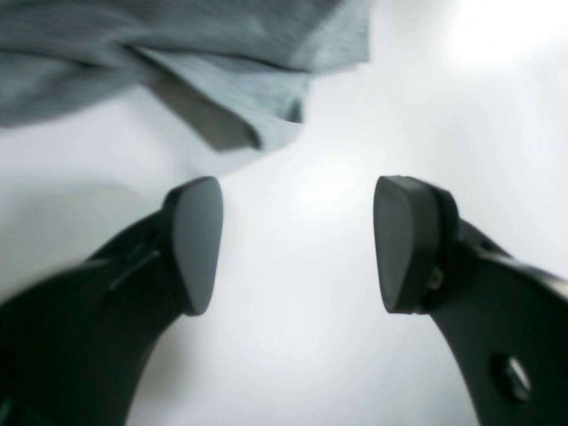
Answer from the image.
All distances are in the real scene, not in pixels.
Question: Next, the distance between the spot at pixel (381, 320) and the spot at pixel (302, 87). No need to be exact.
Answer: 16 cm.

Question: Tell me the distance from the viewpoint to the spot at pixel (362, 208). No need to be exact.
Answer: 21 cm.

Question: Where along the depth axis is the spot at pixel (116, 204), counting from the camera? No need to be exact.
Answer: 15 cm.

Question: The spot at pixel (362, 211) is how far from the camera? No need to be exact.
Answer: 21 cm.

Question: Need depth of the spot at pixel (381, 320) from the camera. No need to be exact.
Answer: 19 cm.

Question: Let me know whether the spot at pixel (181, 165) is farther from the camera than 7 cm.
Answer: Yes.

